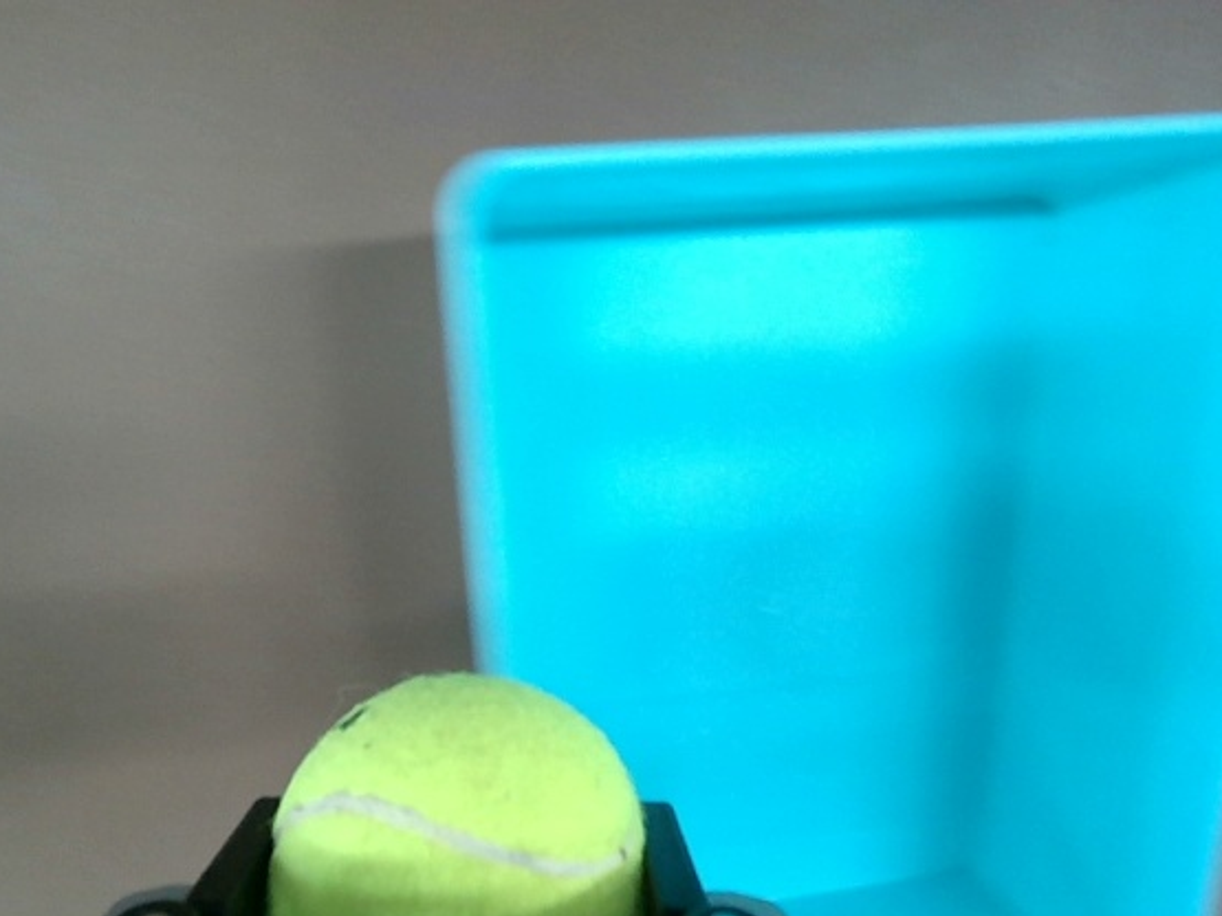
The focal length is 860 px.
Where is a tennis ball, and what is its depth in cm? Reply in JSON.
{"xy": [459, 857], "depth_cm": 12.5}
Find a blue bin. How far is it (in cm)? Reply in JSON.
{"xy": [839, 423], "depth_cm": 33.3}
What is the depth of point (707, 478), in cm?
33.1
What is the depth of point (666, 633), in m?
0.345
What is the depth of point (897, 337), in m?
0.327
